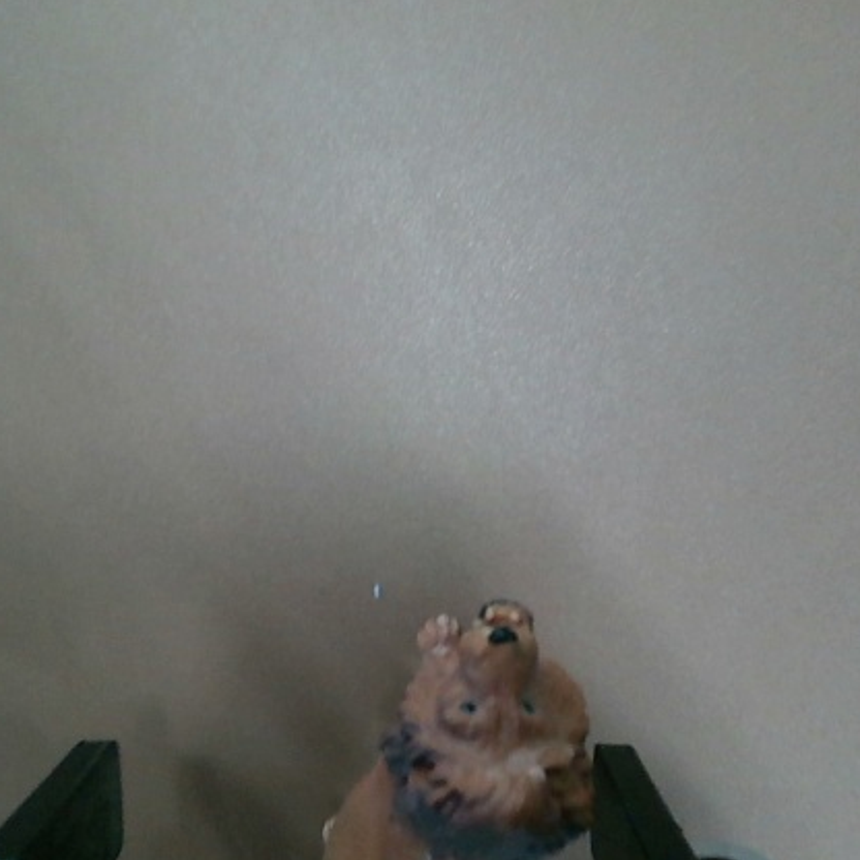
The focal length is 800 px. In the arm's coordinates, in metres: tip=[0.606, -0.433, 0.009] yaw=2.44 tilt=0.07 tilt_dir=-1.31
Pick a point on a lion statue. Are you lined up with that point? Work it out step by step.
Lion statue: pixel (474, 792)
Where the gripper would land: (359, 762)
Error right in the image ≈ 0.023 m
Error up in the image ≈ 0.009 m, ignoring height (the point only appears below the landing spot because of the viewpoint)
Image right, in the arm's axes = (cos(yaw), sin(yaw)) = (cos(2.44), sin(2.44)) = (-0.764, 0.645)
Image up, in the arm's axes = (-sin(yaw), cos(yaw)) = (-0.645, -0.764)
Move = error right · image right + error up · image up = 0.023 · (-0.764, 0.645) + 0.009 · (-0.645, -0.764) = (-0.023, 0.008) m
Target = tip + move = (0.606, -0.433) + (-0.023, 0.008) = (0.583, -0.425) m
Length of the move = √((-0.023)² + 0.008²) = 0.024 m
Lined up (within 0.02 m)? 0.024 ≥ 0.02, so no
